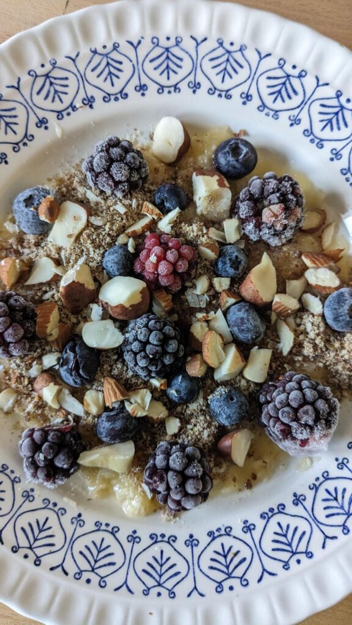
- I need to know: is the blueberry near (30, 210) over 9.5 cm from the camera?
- yes
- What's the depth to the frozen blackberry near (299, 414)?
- 14.6 cm
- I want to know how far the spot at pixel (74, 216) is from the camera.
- 16.1 cm
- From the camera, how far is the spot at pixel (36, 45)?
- 16.4 cm
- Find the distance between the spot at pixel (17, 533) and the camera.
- 15.5 cm
